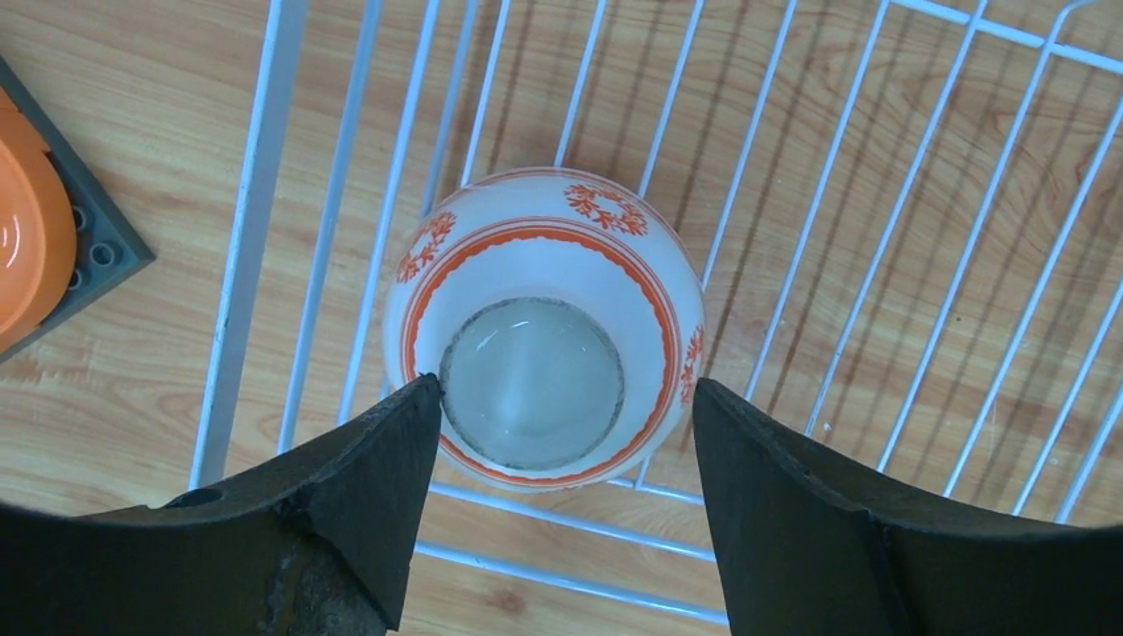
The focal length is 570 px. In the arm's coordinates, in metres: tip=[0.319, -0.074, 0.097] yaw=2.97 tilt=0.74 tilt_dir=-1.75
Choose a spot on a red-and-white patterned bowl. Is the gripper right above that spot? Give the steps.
Red-and-white patterned bowl: pixel (543, 304)
Going straight down, the gripper lands at: (566, 390)
Offset right in the image ~ -0.005 m
Offset up in the image ~ 0.023 m
Image right, in the arm's axes = (cos(yaw), sin(yaw)) = (cos(2.97), sin(2.97)) = (-0.985, 0.171)
Image up, in the arm's axes = (-sin(yaw), cos(yaw)) = (-0.171, -0.985)
Move = offset right * image right + offset up * image up = -0.005 * (-0.985, 0.171) + 0.023 * (-0.171, -0.985) = (0.001, -0.024) m
New position = tip + move = (0.319, -0.074) + (0.001, -0.024) = (0.320, -0.098) m
Length of the move = sqrt(0.001**2 + (-0.024)**2) = 0.024 m
Lined up (within 0.02 m)? 0.024 >= 0.02, so no
